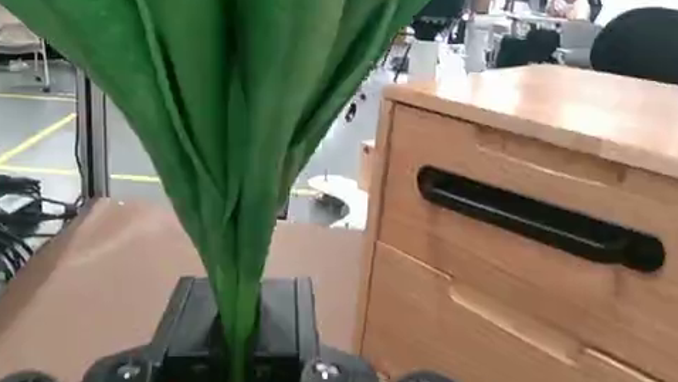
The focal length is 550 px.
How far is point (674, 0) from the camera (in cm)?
579.7
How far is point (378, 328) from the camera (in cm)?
59.6
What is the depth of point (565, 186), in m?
0.42
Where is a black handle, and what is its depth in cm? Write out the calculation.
Location: (539, 219)
Edges: (418, 183), (662, 261)
Size in pixels = √((662 − 418)² + (261 − 183)²) = 256 px
Actual size ≈ 19.6 cm
Depth = focal length × actual size / size in pixels = 550 × 19.6 / 256 = 42.1 cm
